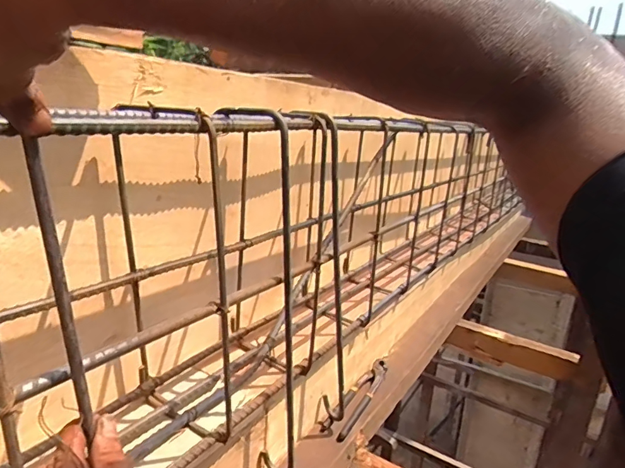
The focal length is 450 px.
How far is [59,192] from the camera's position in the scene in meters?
0.442

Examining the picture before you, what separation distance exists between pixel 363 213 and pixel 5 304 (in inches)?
30.63

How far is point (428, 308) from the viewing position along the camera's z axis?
1137 millimetres

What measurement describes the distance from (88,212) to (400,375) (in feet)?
2.109

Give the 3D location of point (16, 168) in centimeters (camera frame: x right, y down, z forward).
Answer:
(-26.8, -5.9, 40.8)

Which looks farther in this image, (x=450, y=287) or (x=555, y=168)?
(x=450, y=287)

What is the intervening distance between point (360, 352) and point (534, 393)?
2.101 metres

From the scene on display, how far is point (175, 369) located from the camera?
588 millimetres

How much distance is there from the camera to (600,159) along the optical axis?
0.219 metres

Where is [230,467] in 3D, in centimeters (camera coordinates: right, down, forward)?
(-9.6, 27.5, 53.0)

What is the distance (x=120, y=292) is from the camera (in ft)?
1.715

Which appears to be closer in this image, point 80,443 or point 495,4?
point 495,4

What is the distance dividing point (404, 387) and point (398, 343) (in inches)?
4.98

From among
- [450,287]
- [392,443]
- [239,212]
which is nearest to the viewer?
[239,212]

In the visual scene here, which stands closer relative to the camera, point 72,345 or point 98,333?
point 72,345

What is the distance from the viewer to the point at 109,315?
0.521 metres

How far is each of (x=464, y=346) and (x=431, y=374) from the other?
5.101ft

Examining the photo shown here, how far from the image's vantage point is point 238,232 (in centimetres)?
66.2

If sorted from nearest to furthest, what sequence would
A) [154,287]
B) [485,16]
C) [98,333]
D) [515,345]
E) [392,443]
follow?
[485,16]
[98,333]
[154,287]
[515,345]
[392,443]

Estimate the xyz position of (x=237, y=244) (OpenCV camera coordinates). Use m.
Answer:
(-0.108, 0.015, 0.648)

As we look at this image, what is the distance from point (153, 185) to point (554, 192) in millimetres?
434

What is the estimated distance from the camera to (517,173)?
0.813ft

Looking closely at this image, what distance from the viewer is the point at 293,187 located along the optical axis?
0.796 meters
